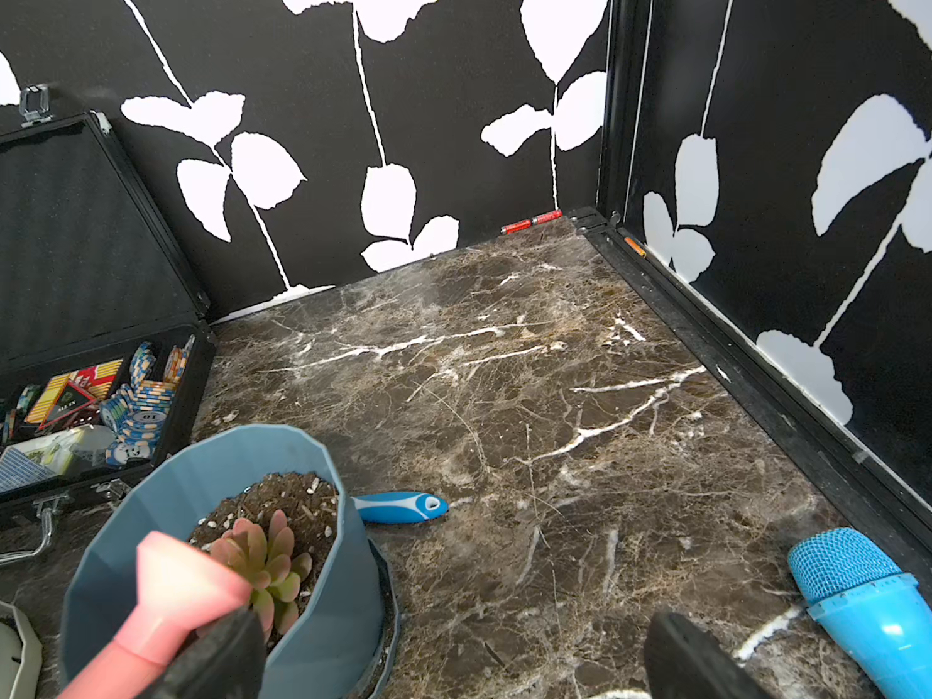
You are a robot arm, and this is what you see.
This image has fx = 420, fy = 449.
In the gripper's forward direction, the gap from the tips to the blue-grey pot at (320, 627) measures 0.06m.
The horizontal offset in the image from the tool tip to the blue-grey pot at (320, 627) is 0.06m to the left.
